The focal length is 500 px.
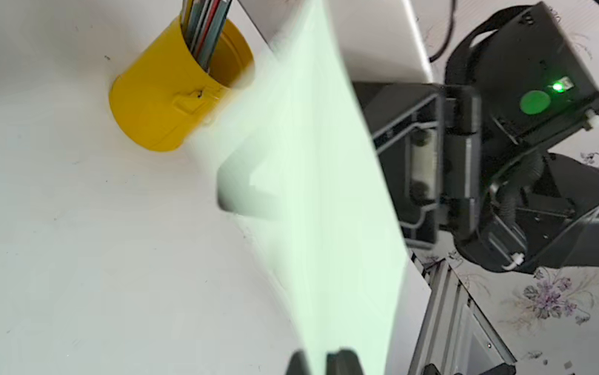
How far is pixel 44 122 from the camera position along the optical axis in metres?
0.44

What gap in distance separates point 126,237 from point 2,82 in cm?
16.1

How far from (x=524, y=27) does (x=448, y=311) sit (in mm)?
628

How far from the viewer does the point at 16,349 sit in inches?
14.39

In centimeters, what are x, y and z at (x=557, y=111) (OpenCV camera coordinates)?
(14.1, -3.9, 26.1)

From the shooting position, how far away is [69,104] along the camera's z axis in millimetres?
464

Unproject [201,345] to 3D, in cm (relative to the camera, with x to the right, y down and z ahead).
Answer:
(-8.3, 12.3, 46.8)

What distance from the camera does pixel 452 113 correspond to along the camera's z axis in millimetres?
239

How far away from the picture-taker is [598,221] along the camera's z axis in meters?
0.32

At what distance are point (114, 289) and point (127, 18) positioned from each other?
0.968 feet

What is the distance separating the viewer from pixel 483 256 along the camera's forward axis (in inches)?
10.42

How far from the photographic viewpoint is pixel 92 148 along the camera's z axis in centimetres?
46.5

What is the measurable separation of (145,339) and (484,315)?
2.195 feet

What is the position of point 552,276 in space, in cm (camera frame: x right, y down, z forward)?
(42.7, 13.5, 84.9)

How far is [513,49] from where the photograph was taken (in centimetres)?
26.4

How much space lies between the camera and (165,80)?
0.45m

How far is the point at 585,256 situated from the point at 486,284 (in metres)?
0.60

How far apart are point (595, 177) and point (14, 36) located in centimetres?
48.5
